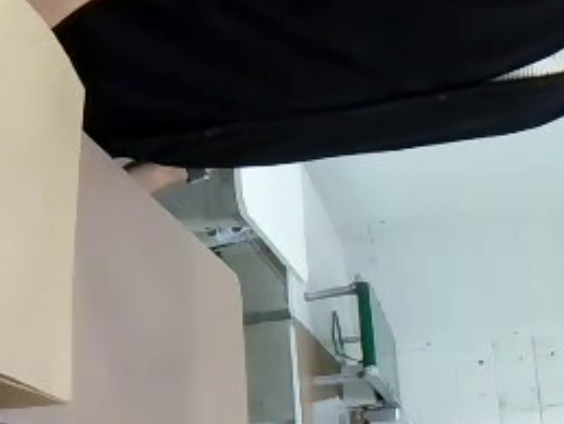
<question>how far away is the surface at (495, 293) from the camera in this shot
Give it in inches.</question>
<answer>Approximately 139.2 inches.</answer>
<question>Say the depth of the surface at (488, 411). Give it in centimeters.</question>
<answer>Looks like 331.5 centimeters.</answer>
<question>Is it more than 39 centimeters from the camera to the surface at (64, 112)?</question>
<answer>Yes.</answer>
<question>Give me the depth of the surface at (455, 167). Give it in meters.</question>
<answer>About 3.475 meters from the camera.</answer>
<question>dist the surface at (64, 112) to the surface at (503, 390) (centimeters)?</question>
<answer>Around 312.0 centimeters.</answer>
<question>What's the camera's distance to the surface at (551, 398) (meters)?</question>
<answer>About 3.267 meters from the camera.</answer>
